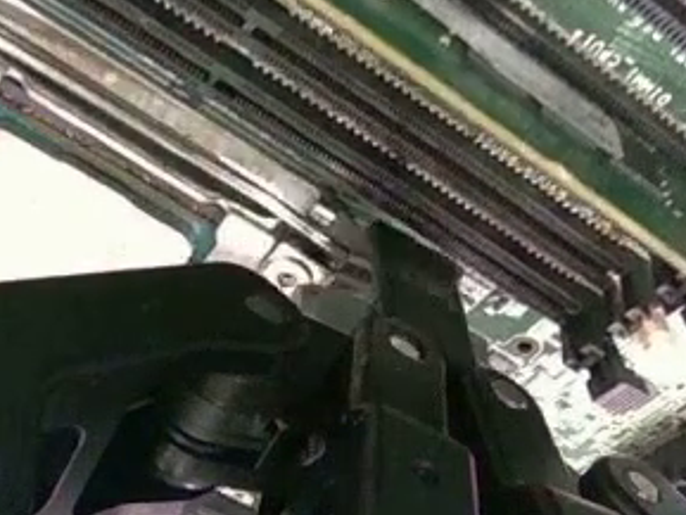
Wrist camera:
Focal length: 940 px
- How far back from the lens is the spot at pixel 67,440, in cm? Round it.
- 9 centimeters or so.
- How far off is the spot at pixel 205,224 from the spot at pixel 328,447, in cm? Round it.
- Estimated: 6 centimeters.
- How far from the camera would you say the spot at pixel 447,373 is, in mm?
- The spot at pixel 447,373 sits about 128 millimeters away.
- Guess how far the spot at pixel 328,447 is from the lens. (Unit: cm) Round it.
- Around 11 centimeters.
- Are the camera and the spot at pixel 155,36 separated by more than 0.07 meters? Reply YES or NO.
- YES
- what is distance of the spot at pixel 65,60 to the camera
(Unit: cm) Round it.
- Estimated at 15 centimeters.
